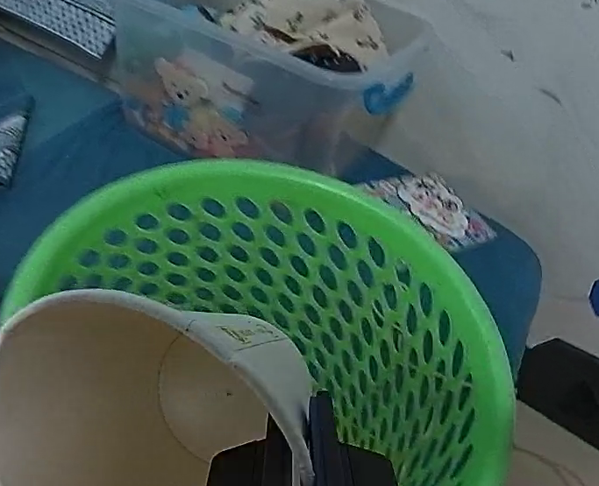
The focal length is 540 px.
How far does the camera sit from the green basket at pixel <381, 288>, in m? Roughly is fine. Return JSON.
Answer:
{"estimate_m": 0.37}
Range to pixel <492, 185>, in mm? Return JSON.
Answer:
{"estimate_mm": 878}
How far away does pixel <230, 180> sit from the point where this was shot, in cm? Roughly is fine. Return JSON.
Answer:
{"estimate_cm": 35}
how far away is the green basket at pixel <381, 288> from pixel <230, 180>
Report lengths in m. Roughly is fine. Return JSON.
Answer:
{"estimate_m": 0.13}
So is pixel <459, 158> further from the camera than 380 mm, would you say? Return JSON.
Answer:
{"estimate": true}
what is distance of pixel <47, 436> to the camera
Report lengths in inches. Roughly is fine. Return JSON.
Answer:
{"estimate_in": 5}
